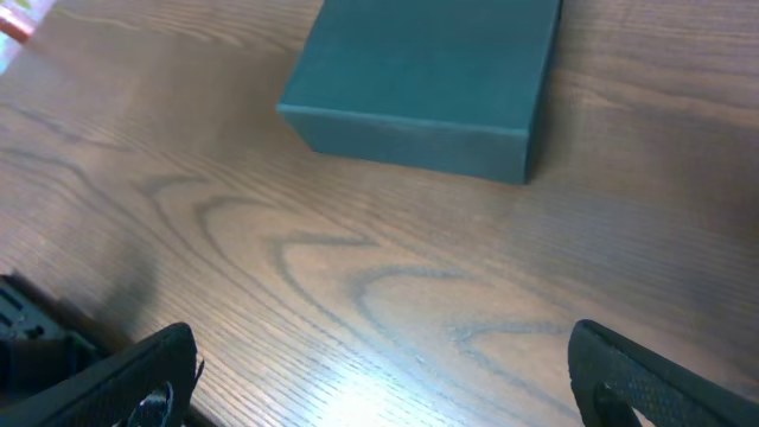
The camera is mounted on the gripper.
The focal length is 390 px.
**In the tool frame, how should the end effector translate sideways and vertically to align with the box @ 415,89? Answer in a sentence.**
It's 1.1 inches right and 1.4 inches up.

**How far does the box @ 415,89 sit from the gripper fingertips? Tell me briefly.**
9.1 inches in a straight line.

